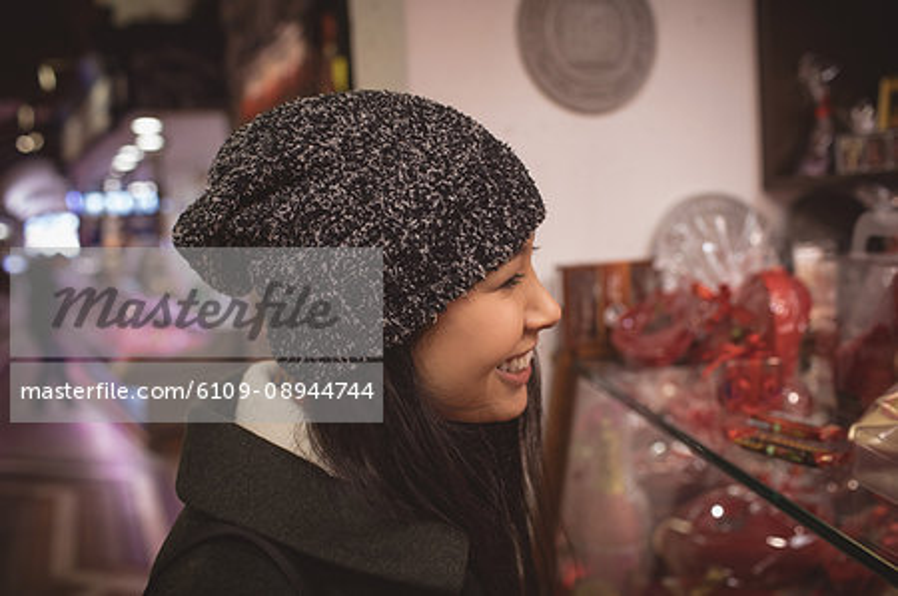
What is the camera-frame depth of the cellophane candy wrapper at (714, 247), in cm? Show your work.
Edge pixels: (649, 251), (777, 251)
Real span parallel to the image plane ≈ 37.9 cm
Span in pixels = 777 - 649 = 128 px
Focal length ≈ 680 px
Distance = focal length · real span / span in pixels = 680 · 37.9 / 128 = 201.3 cm
